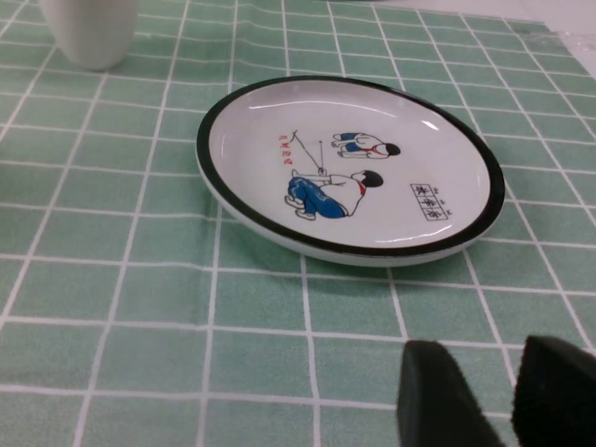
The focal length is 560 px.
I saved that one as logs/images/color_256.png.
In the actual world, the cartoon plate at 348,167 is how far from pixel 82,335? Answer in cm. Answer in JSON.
{"value_cm": 19.9}

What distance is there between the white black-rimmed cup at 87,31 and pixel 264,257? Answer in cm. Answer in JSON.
{"value_cm": 22.6}

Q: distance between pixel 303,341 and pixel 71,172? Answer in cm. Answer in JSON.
{"value_cm": 18.2}

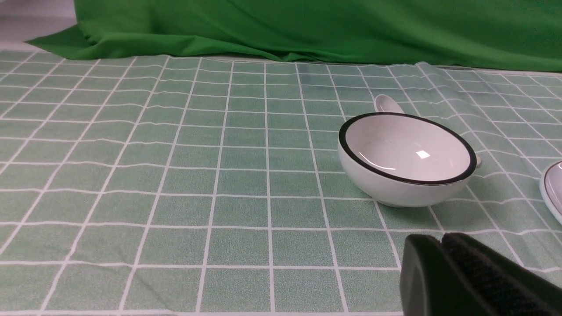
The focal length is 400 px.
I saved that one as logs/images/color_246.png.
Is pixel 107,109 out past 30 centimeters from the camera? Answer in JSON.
{"value": true}

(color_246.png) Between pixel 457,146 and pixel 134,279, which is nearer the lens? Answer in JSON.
{"value": "pixel 134,279"}

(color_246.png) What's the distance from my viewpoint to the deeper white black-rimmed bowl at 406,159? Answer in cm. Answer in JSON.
{"value_cm": 37.2}

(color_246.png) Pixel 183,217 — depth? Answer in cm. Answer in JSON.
{"value_cm": 32.3}

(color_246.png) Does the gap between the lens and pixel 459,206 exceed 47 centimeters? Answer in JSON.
{"value": false}

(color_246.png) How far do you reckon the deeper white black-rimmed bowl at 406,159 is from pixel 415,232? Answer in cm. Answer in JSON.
{"value_cm": 7.5}

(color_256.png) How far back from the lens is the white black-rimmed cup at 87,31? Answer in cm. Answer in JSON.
{"value_cm": 40.5}

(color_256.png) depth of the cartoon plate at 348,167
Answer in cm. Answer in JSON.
{"value_cm": 37.5}

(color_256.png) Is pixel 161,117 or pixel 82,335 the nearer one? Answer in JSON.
{"value": "pixel 82,335"}

